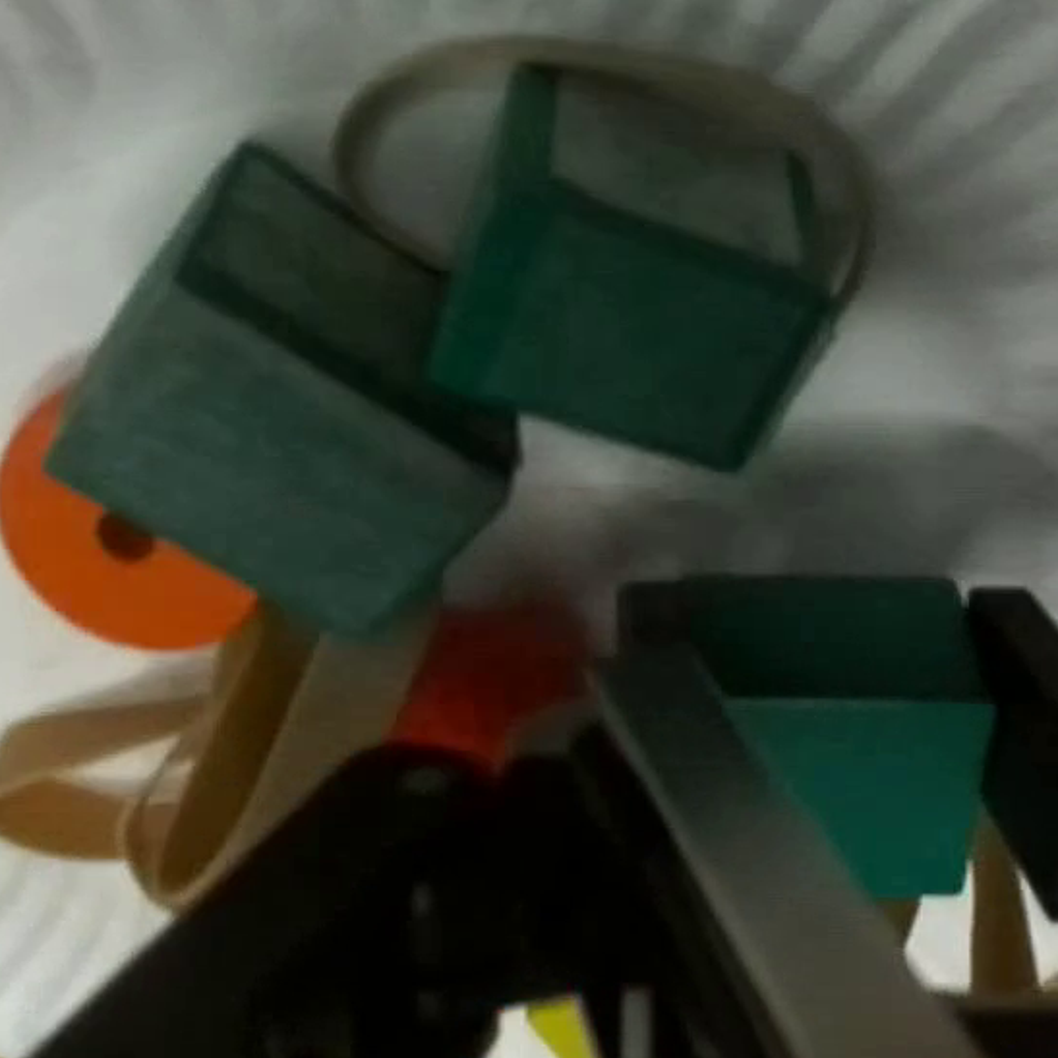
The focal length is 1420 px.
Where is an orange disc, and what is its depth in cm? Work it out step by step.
Position in the image: (107, 575)
Opposite edges: (8, 446), (192, 647)
Size in the image = sqrt((192 - 8)^2 + (647 - 446)^2) = 273 px
Actual size: about 3.5 cm
Distance from the camera = focal length * actual size / size in the image = 1420 * 3.5 / 273 = 18.2 cm
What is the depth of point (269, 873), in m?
0.103
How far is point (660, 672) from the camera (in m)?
0.141
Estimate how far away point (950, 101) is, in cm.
14.9
